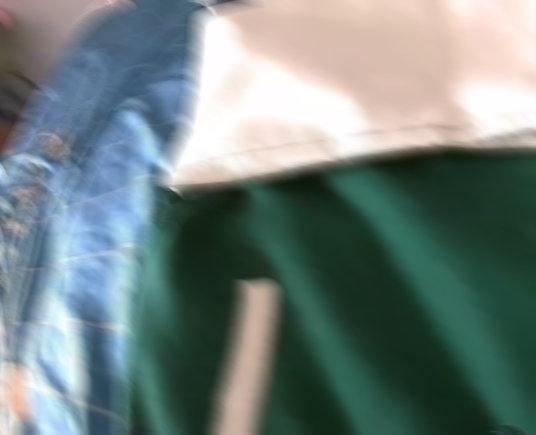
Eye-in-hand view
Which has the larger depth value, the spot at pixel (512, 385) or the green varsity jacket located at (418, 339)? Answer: the green varsity jacket located at (418, 339)
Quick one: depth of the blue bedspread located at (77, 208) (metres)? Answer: 0.401 meters
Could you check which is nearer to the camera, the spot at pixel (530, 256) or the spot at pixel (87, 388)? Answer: the spot at pixel (530, 256)
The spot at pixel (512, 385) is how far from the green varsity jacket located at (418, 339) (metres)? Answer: 0.046 meters
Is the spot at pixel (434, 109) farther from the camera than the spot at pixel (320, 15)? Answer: nope
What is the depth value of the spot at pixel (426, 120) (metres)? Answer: 0.198 meters
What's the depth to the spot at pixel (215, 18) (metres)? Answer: 0.321 meters
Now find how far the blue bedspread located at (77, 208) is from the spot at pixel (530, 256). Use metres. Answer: 0.409 meters
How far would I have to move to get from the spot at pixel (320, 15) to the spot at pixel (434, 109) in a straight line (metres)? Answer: 0.130 meters
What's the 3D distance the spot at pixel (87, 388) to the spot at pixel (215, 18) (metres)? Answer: 0.318 meters
